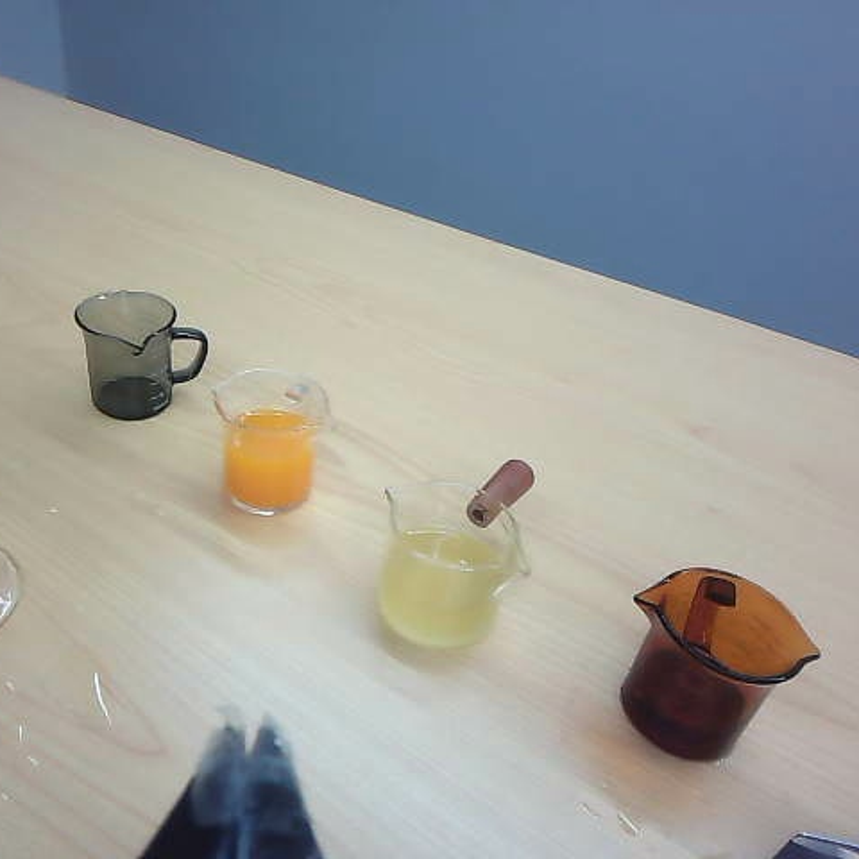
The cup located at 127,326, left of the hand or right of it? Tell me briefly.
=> Easy: left.
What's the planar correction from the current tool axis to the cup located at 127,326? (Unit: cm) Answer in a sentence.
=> It's 12.4 centimetres to the left and 13.1 centimetres down in the gripper's frame.
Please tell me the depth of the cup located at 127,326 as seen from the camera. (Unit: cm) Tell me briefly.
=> I'd estimate 50.8 centimetres.
